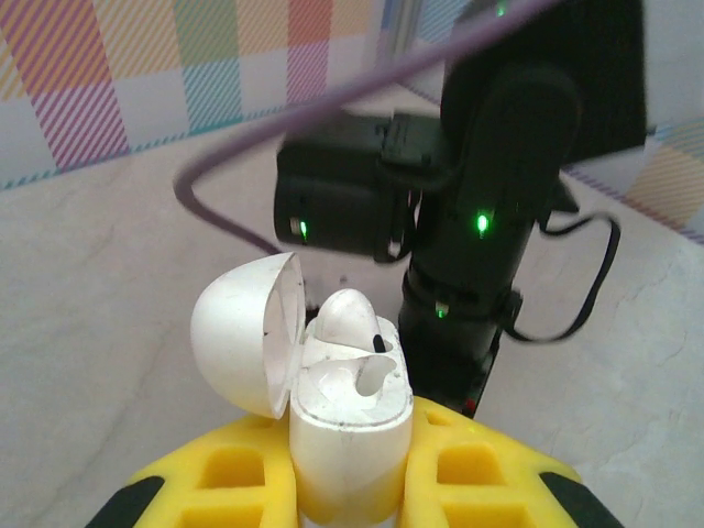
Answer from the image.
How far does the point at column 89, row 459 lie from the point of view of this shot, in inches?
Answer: 11.2 in
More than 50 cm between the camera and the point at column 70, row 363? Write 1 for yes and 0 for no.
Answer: 0
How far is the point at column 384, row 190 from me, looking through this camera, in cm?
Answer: 20.1 cm
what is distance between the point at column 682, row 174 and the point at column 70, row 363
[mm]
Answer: 756 mm
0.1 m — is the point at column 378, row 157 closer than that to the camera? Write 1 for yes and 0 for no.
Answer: 0
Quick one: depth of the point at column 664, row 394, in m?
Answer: 0.384 m
